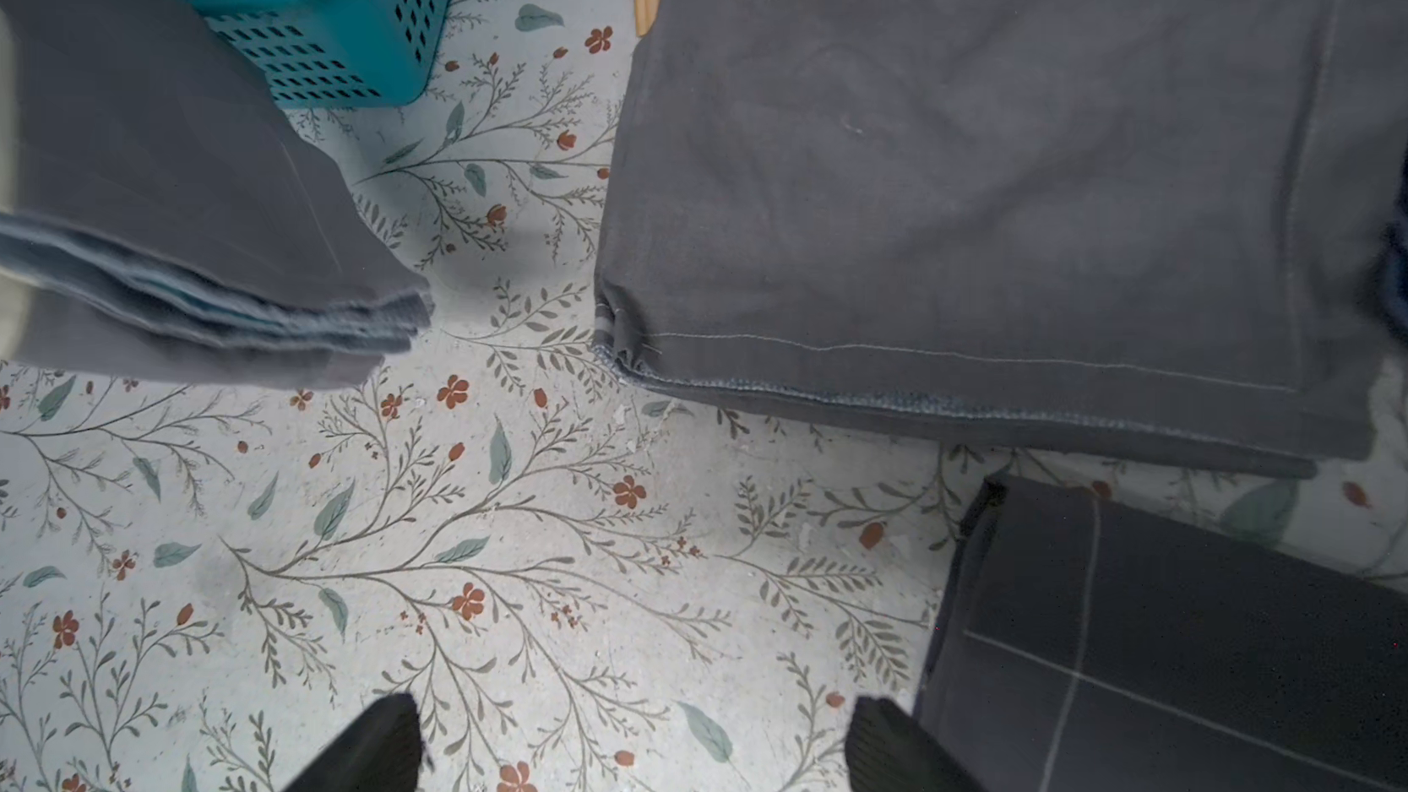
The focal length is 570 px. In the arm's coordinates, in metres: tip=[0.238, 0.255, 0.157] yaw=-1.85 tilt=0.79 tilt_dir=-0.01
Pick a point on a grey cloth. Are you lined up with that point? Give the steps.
Grey cloth: at (1003, 190)
Going straight down, the gripper lands at: (737, 646)
Offset right in the image ≈ 0.115 m
Offset up in the image ≈ 0.165 m
Image right, in the arm's axes = (cos(yaw), sin(yaw)) = (cos(-1.85), sin(-1.85)) = (-0.276, -0.961)
Image up, in the arm's axes = (-sin(yaw), cos(yaw)) = (0.961, -0.276)
Move = offset right × image right + offset up × image up = 0.115 × (-0.276, -0.961) + 0.165 × (0.961, -0.276) = (0.127, -0.156) m
Target = tip + move = (0.238, 0.255) + (0.127, -0.156) = (0.365, 0.099) m
Length of the move = √(0.127² + (-0.156)²) = 0.201 m
Lined up (within 0.02 m)? 0.201 ≥ 0.02, so no
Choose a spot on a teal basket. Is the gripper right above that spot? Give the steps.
Teal basket: at (339, 24)
Going straight down, the gripper lands at: (737, 646)
Offset right in the image ≈ -0.178 m
Offset up in the image ≈ 0.267 m
Image right, in the arm's axes = (cos(yaw), sin(yaw)) = (cos(-1.85), sin(-1.85)) = (-0.276, -0.961)
Image up, in the arm's axes = (-sin(yaw), cos(yaw)) = (0.961, -0.276)
Move = offset right × image right + offset up × image up = -0.178 × (-0.276, -0.961) + 0.267 × (0.961, -0.276) = (0.306, 0.097) m
Target = tip + move = (0.238, 0.255) + (0.306, 0.097) = (0.544, 0.352) m
Length of the move = √(0.306² + 0.097²) = 0.321 m
Lined up (within 0.02 m)? 0.321 ≥ 0.02, so no
